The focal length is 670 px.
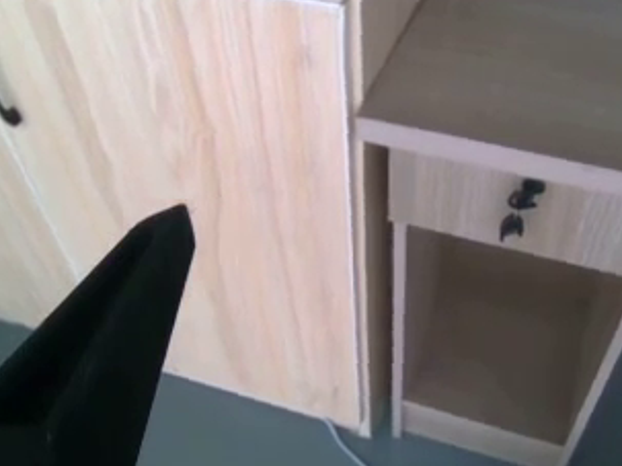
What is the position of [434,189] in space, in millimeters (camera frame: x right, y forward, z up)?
(117, 619, 39)

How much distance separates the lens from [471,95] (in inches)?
23.58

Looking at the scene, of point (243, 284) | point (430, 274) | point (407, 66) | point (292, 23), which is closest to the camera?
point (292, 23)

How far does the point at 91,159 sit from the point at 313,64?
0.305 metres

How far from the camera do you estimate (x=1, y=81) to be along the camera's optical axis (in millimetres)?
715

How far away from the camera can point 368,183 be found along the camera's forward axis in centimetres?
65.9

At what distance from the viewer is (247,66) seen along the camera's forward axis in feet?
1.931

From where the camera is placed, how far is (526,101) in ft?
1.928

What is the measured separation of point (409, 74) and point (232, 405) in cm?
66.1

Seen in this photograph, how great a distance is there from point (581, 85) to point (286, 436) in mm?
695

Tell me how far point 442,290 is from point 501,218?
459mm

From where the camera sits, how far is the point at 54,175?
2.602 feet

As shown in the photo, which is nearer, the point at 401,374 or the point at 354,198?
the point at 354,198

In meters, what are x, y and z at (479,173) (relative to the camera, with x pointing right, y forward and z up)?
(0.151, 0.585, 0.052)

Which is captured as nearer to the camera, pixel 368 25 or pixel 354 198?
pixel 368 25

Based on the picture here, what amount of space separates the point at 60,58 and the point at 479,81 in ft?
1.288

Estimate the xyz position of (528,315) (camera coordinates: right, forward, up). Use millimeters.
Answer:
(344, 1021, -130)

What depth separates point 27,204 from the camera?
0.858m

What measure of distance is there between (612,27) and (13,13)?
57.3 centimetres

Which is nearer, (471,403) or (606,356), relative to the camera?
(606,356)

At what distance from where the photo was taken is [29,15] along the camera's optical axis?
2.097 feet

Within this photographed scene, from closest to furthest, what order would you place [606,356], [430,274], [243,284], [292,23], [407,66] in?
[292,23]
[407,66]
[606,356]
[243,284]
[430,274]

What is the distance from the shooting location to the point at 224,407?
1.082m
